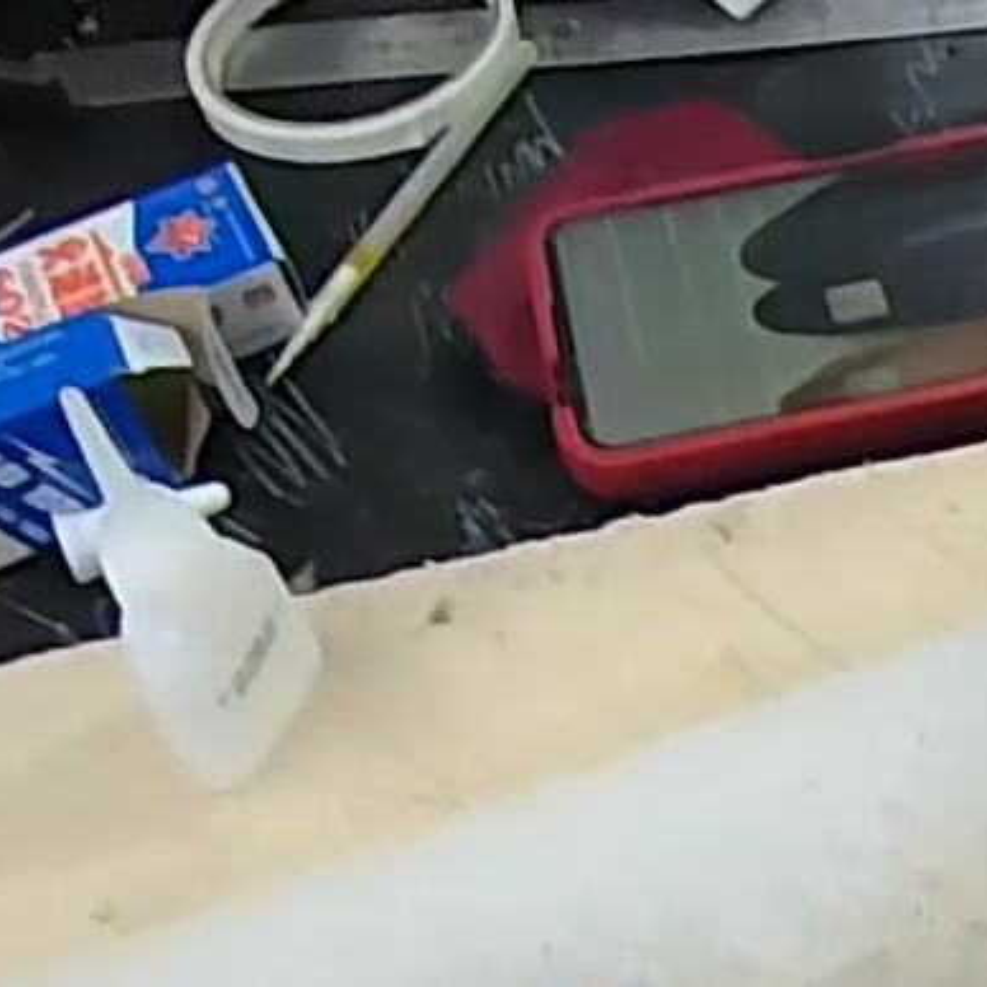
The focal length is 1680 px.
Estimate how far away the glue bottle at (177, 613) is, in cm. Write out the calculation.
Edge pixels: (73, 387), (237, 785)
Physical span: about 6.7 cm
Span in the image = sqrt((237 - 73)^2 + (785 - 387)^2) = 430 px
Depth = focal length * physical span / span in the image = 1680 * 6.7 / 430 = 26.2 cm
